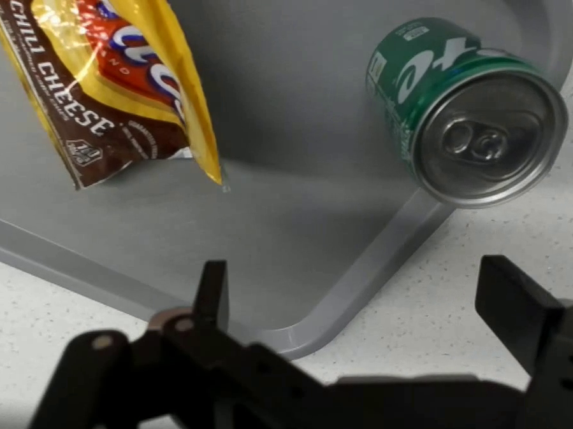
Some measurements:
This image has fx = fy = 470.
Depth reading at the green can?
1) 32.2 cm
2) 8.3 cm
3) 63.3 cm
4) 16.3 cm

4)

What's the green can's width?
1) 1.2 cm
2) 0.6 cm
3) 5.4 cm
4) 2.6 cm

3)

